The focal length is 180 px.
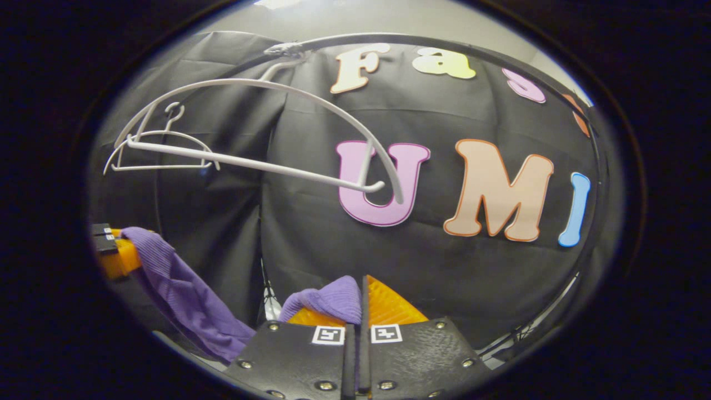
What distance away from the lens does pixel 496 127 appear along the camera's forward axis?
358 mm

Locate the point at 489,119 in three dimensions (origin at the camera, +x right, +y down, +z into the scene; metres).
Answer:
(0.401, -0.292, 0.365)

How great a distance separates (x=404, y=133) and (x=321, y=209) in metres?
0.38

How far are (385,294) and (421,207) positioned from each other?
389 millimetres

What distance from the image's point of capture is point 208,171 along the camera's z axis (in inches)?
17.42

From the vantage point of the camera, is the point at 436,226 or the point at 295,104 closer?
the point at 436,226

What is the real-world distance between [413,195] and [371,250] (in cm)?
22.2

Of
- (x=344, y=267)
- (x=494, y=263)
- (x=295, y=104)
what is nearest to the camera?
(x=494, y=263)

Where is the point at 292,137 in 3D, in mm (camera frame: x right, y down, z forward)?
(-264, -309, 643)

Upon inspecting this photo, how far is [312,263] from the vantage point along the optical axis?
1.969 feet

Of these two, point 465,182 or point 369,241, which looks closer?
point 465,182

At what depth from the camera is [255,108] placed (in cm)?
54.9

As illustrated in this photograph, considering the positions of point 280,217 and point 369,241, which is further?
point 280,217

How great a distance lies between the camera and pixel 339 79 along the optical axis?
606 mm

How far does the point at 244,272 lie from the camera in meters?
0.62

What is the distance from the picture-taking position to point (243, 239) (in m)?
0.62

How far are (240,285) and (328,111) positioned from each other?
0.94 metres

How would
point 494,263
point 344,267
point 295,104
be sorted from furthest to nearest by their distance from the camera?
point 295,104, point 344,267, point 494,263

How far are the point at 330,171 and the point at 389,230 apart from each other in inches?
11.60

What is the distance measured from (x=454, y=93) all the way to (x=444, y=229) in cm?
50.1

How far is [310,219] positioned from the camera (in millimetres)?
593

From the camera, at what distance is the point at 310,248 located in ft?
1.96

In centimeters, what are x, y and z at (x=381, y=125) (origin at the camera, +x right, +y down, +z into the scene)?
(7.6, -28.3, 50.6)
